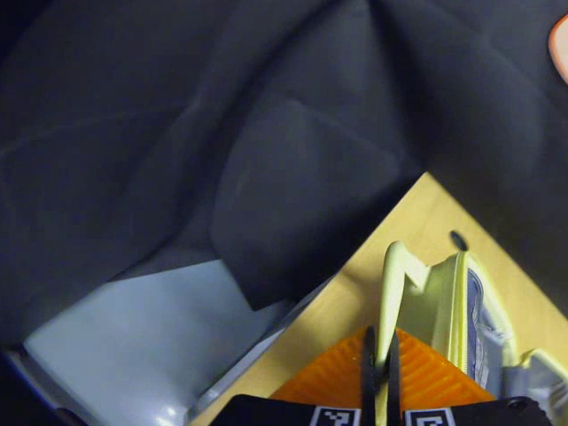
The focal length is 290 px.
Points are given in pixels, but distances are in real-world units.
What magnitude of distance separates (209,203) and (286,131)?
1.055ft

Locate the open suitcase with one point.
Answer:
(438,310)

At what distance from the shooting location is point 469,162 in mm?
482

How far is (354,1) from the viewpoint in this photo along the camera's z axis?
1.277 ft

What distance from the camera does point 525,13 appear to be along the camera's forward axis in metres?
0.236

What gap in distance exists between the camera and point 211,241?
3.013ft

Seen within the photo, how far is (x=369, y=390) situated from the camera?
0.078m

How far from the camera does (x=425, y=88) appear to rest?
466mm

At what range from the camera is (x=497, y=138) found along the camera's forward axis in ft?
1.351

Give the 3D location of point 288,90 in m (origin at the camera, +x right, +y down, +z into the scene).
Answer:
(-0.008, -0.293, 0.562)

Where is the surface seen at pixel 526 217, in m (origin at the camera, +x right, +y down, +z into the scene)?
(0.501, 0.013, 0.434)

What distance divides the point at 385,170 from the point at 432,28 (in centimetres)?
38.2

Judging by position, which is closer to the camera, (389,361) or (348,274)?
(389,361)

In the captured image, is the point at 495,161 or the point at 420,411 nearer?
the point at 420,411

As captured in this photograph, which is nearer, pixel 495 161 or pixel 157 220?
pixel 495 161

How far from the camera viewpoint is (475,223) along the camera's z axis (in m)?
0.539

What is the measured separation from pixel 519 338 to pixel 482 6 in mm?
729

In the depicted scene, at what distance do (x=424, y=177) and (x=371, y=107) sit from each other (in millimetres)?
217
